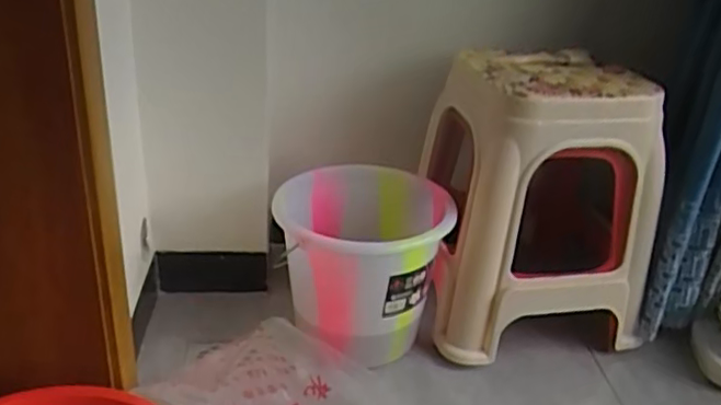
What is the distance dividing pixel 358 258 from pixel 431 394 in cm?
26.2

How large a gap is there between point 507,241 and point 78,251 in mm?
635

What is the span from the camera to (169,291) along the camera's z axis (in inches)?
51.95

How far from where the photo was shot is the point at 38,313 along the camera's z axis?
96.1cm

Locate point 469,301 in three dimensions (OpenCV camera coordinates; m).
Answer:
(0.183, 0.166, 1.152)

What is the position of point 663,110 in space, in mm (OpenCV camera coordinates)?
(485, -148, 1098)

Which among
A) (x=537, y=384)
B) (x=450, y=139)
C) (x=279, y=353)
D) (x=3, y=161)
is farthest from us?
(x=450, y=139)

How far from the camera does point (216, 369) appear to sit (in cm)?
101.1

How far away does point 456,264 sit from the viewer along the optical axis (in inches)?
46.44

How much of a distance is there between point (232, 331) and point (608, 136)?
2.459ft

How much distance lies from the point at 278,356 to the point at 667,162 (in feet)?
2.287

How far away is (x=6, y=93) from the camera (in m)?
0.770

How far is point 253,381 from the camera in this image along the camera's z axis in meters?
0.987

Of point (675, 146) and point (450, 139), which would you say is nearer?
point (675, 146)

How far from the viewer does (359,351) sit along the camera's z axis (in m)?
1.121

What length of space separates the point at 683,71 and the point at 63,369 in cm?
106.5

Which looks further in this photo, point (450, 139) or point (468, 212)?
point (450, 139)

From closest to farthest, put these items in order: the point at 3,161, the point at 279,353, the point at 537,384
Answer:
the point at 3,161
the point at 279,353
the point at 537,384

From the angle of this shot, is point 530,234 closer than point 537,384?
No

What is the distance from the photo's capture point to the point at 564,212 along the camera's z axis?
1386mm

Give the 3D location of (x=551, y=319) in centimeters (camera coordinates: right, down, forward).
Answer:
(33.7, 20.6, 121.0)

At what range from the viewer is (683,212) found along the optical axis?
3.664 feet

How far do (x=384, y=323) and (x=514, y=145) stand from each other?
1.148ft
